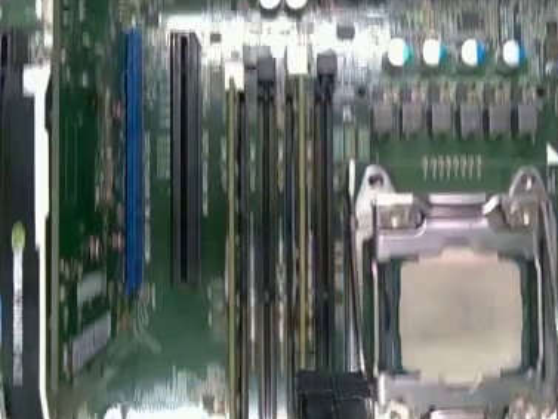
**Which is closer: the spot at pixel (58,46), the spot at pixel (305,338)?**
the spot at pixel (58,46)

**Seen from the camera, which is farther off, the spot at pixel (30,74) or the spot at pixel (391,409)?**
the spot at pixel (391,409)

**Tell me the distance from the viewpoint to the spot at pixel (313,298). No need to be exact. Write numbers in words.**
twenty-one centimetres

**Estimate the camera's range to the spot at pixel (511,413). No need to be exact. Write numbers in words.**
twenty-one centimetres

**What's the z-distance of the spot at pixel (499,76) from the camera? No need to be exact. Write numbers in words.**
twenty-one centimetres

